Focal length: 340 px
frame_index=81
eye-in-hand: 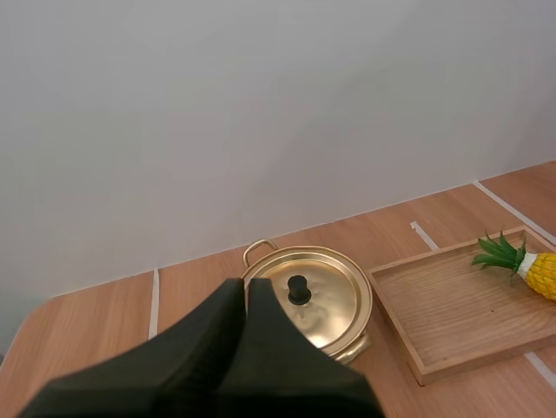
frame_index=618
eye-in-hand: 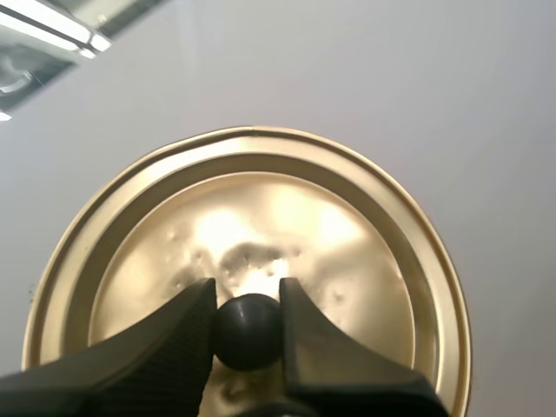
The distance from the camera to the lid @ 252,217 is 0.149 m.
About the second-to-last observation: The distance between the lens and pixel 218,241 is 0.585 m.
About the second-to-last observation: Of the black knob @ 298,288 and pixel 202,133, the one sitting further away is pixel 202,133.
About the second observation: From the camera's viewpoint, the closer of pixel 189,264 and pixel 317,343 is pixel 317,343.
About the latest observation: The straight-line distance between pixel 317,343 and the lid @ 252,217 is 0.083 m.
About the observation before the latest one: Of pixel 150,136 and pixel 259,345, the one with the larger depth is pixel 150,136.
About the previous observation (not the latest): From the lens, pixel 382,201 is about 0.621 m away.
